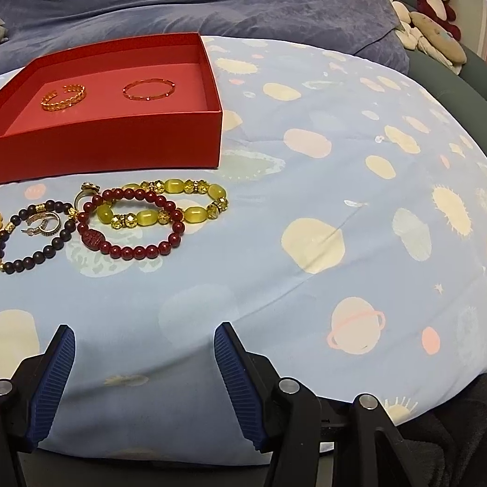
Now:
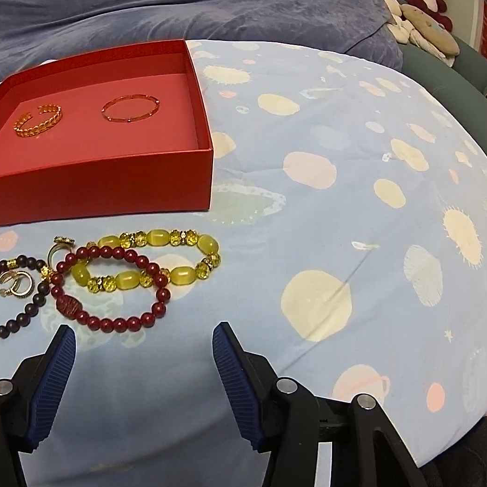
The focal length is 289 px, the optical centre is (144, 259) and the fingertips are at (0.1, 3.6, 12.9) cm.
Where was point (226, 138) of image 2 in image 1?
[234, 115]
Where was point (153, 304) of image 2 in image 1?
[169, 234]
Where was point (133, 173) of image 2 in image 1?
[154, 129]
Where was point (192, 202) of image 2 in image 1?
[203, 160]
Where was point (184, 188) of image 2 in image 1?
[196, 147]
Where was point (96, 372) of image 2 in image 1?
[115, 294]
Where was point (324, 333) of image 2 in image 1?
[320, 267]
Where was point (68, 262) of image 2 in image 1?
[94, 203]
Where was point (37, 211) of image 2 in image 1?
[64, 166]
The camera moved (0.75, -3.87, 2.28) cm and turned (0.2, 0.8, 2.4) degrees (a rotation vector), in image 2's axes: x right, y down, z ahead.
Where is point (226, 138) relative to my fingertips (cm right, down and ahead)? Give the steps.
In image 1: (234, 115)
Lens distortion: too large to triangulate
Depth ≈ 22.5 cm
Right of the camera ≈ 7.0 cm
Down from the camera ≈ -10.3 cm
Offset = (right, down, depth) - fingertips = (7.0, -10.3, 22.5) - (0.1, 3.6, 12.9) = (6.9, -13.9, 9.6) cm
Between the fingers? no
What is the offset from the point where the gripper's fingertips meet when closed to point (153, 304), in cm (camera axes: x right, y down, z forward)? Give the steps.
In image 1: (169, 234)
Lens distortion: small
Without the rotation = (169, 234) rotated by (-0.2, -0.8, -2.4) degrees = (164, 234)
Parallax in y = 234 - 304 = -70 px
Pixels from centre = 234 - 259 = -25 px
Depth = (focal length × move down - pixels from centre × move ahead) / parallax = (289 × (-3.87) - (-25) × 2.28) / (-70) = (-1118.43 - (-57)) / (-70) = -1061.43 / (-70) = 15.2 cm
Right of the camera = (x - centre x) × depth / focal length = (153 - 144) × 15.2 / 289 = 0.5 cm
Down from the camera = (y - centre y) × depth / focal length = (304 - 259) × 15.2 / 289 = 2.4 cm
Offset = (right, down, depth) - fingertips = (0.5, 2.4, 15.2) - (0.1, 3.6, 12.9) = (0.4, -1.2, 2.3) cm
Between the fingers? no
